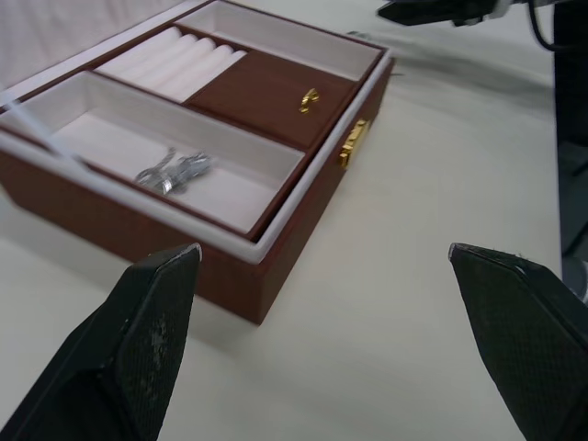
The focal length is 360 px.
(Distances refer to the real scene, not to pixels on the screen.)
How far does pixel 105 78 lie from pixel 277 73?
103 millimetres

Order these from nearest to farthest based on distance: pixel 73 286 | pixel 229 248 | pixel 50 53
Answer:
pixel 229 248
pixel 73 286
pixel 50 53

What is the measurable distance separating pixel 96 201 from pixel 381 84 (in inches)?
8.23

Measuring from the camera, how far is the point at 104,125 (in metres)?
0.23

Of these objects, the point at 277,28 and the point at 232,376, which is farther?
the point at 277,28

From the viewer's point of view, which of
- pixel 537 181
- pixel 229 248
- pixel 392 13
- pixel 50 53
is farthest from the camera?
pixel 392 13

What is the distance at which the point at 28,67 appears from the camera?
21.3 centimetres

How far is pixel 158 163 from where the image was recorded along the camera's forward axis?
20.9 centimetres

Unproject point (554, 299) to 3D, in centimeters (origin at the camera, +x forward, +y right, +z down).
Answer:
(6.4, 4.7, 1.4)

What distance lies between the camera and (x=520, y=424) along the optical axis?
0.234 feet

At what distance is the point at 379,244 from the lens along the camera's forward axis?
0.729ft

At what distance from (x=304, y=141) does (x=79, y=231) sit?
0.436 ft

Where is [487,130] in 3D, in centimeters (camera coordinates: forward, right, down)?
(31.7, 17.1, -7.8)

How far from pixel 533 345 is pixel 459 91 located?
350 mm

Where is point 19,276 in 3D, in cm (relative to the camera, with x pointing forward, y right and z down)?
(18.7, -14.3, 3.0)

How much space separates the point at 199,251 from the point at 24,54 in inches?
7.92

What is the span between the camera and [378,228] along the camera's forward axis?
23.1 cm

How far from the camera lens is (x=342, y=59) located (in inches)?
11.43

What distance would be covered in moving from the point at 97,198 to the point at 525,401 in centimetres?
16.9

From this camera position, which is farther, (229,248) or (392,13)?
(392,13)

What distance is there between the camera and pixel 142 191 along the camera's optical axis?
0.15 meters

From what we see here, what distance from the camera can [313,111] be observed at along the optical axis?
0.679 feet

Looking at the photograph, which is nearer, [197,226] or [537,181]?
[197,226]
